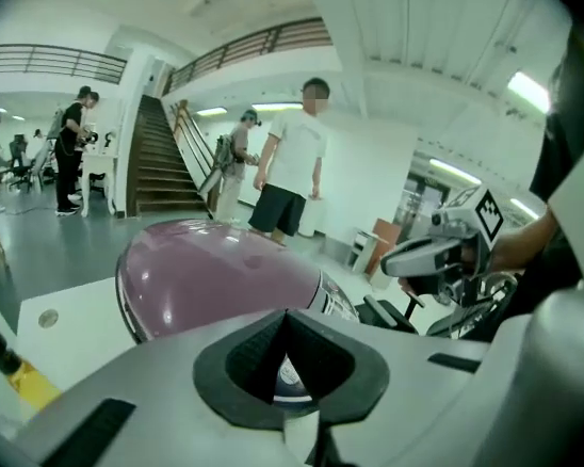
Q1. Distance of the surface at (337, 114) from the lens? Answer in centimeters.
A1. 266.7 centimeters

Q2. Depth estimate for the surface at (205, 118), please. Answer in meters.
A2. 4.051 meters

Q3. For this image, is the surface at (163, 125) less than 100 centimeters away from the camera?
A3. no

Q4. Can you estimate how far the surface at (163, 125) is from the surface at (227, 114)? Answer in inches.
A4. 69.0 inches

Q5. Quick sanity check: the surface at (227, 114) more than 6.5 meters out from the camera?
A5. no

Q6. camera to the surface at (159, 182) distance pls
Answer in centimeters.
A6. 214.7 centimeters

